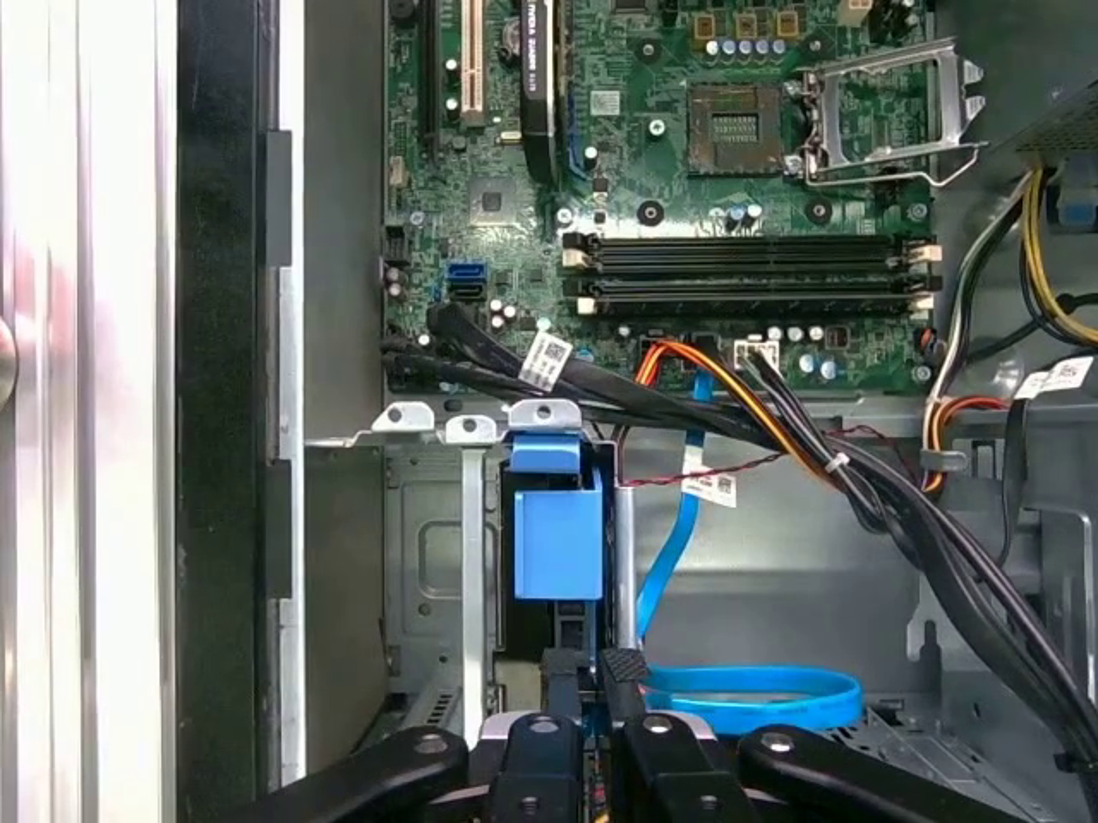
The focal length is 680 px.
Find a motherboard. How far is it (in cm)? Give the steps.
Pixel: (601, 184)
Edges: (388, 196), (930, 196)
Size in the image = 930 - 388 = 542 px
Physical size ≈ 24.3 cm
Depth = focal length · physical size / size in the image = 680 · 24.3 / 542 = 30.5 cm
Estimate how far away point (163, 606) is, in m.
0.33
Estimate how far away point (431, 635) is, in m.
0.32
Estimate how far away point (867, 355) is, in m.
0.30
